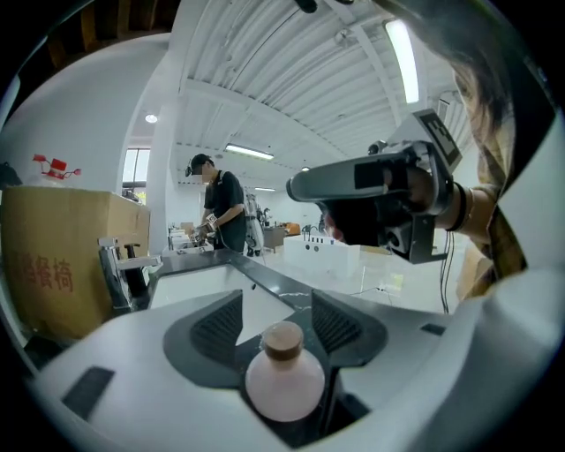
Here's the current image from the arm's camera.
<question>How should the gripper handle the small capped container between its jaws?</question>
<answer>Grip it gently and keep it upright.</answer>
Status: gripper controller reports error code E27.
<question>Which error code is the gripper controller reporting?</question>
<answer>E27</answer>
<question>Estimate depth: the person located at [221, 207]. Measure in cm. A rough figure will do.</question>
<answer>approx. 115 centimeters</answer>
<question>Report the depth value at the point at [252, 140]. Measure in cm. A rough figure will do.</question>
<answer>approx. 279 centimeters</answer>
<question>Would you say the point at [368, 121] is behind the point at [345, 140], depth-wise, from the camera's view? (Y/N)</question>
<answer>N</answer>
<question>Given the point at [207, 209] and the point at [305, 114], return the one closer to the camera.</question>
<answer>the point at [207, 209]</answer>
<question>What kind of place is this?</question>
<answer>It looks like a bright indoor workshop or lab with white walls and a white ribbed ceiling.</answer>
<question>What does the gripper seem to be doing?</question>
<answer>It seems to be holding or closing on a small bottle with a brown cap.</answer>
